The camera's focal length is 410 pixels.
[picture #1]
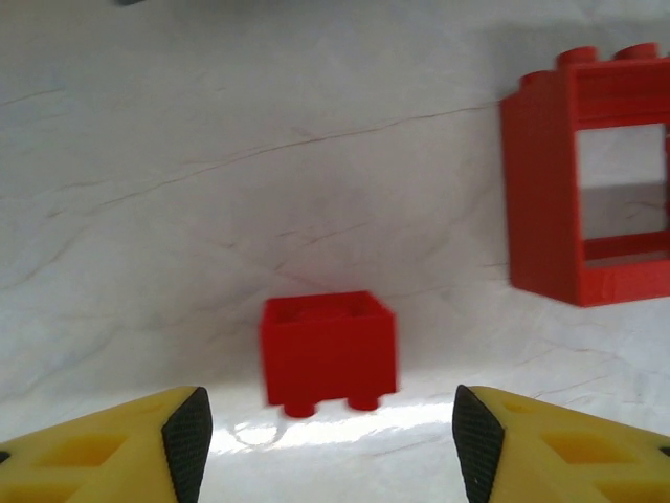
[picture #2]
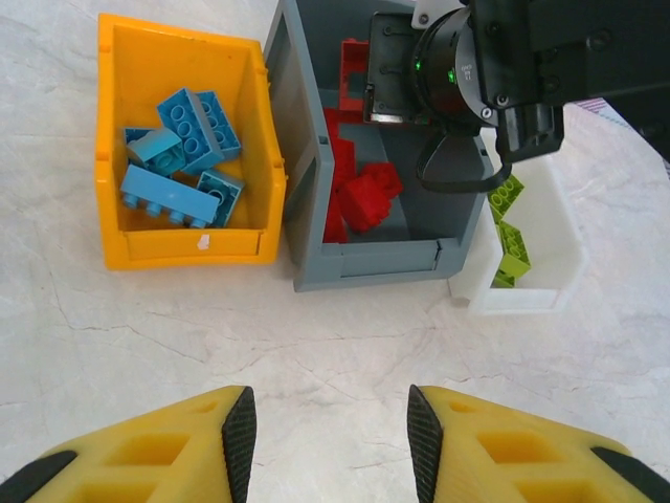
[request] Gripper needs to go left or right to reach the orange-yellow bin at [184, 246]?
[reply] left
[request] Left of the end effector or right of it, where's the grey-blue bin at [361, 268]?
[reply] right
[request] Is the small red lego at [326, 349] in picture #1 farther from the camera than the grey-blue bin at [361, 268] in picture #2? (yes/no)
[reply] no
